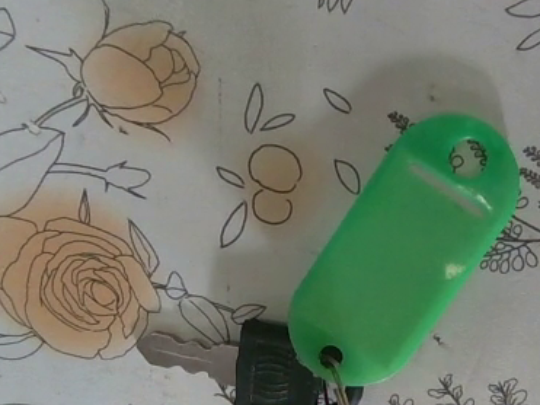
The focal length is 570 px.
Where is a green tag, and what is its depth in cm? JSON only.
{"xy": [406, 252], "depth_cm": 9.1}
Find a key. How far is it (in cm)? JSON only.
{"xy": [246, 367], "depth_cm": 10.0}
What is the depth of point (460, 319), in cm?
9.8
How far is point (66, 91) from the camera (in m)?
0.09
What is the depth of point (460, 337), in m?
0.10
